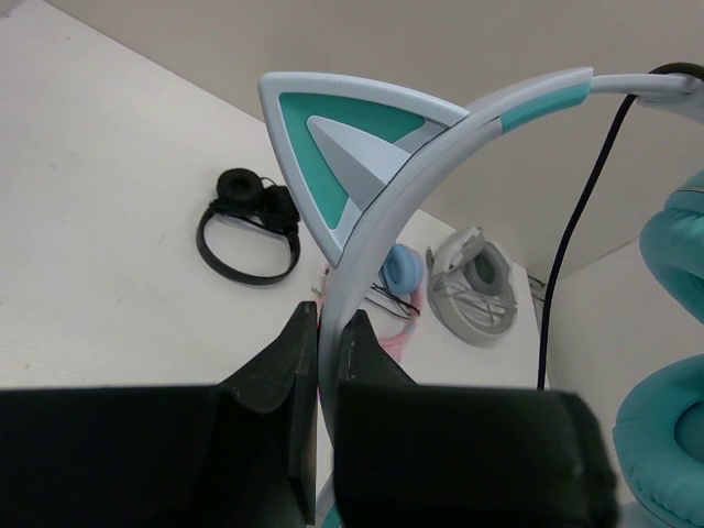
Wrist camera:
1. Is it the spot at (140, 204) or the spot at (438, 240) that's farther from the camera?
the spot at (438, 240)
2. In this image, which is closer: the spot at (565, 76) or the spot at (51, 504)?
the spot at (51, 504)
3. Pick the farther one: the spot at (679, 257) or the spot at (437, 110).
the spot at (679, 257)
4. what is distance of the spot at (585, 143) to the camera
77.2 cm
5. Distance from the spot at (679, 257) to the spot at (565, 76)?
7.7 cm
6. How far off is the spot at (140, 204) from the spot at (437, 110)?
55.9 cm
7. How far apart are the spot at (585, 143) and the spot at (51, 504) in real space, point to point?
89.7 cm
